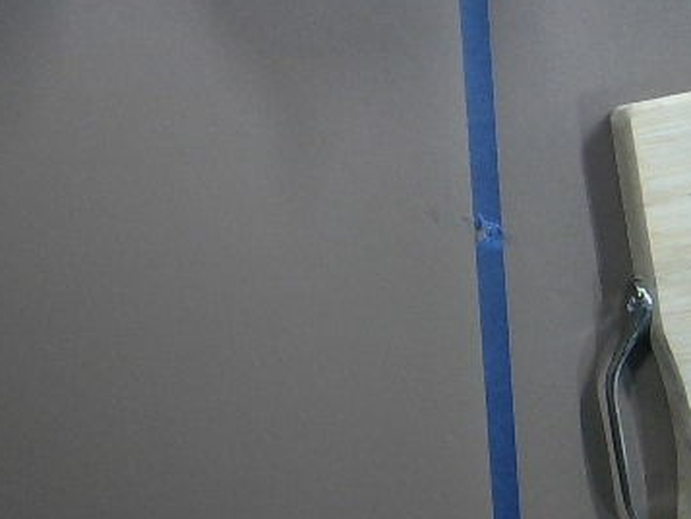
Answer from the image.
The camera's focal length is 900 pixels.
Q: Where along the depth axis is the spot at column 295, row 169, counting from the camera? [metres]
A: It's about 0.323 m away.
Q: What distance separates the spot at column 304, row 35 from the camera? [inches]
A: The depth is 12.5 in.
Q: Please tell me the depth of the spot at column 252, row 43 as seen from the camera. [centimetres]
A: The depth is 31.8 cm.
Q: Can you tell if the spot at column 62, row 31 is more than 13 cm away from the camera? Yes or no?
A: Yes
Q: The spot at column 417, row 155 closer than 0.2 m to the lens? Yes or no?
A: No
